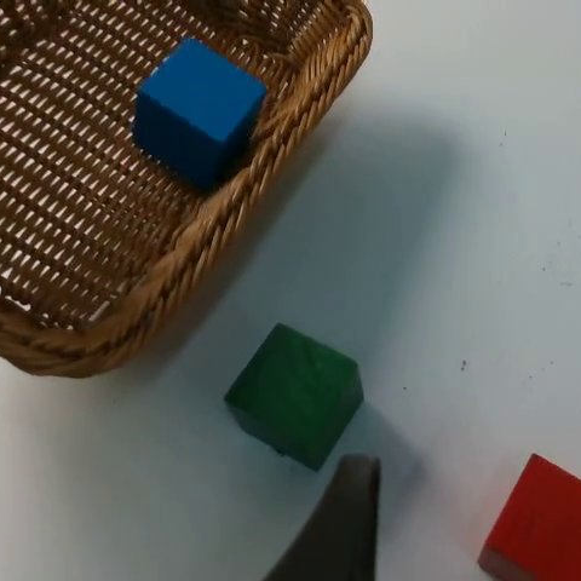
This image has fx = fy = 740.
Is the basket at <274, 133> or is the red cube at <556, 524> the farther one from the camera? The basket
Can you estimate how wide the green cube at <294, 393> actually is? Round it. ~0.06m
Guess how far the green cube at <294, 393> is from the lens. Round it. ~0.36m
